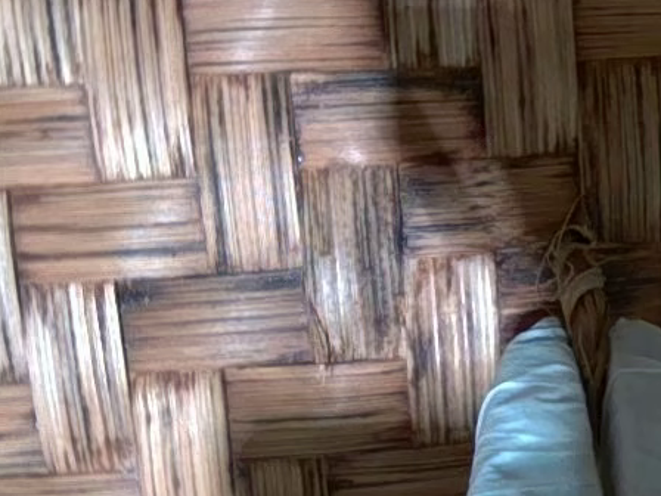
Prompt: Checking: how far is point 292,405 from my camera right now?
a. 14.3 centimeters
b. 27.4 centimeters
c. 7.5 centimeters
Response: a

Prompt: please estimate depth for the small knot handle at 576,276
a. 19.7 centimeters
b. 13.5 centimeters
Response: b

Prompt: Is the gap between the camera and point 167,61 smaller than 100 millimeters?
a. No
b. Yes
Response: a

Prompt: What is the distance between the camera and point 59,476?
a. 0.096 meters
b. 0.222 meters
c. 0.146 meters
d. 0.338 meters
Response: c

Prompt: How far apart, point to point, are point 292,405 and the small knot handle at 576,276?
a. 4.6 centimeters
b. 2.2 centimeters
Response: a

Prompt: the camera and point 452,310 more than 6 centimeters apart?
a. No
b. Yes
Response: b

